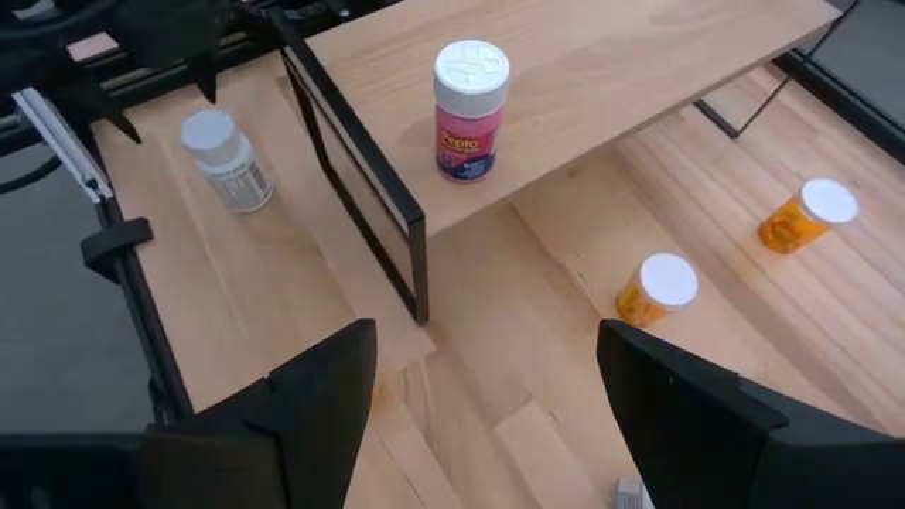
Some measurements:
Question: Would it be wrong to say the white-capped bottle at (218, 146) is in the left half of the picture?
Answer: no

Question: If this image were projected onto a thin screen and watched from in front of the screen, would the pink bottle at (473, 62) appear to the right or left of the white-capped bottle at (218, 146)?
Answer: right

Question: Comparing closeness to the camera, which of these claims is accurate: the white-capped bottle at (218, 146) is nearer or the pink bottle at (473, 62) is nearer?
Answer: the pink bottle is nearer

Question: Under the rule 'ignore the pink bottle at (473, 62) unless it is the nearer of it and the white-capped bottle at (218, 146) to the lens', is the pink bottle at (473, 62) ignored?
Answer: no

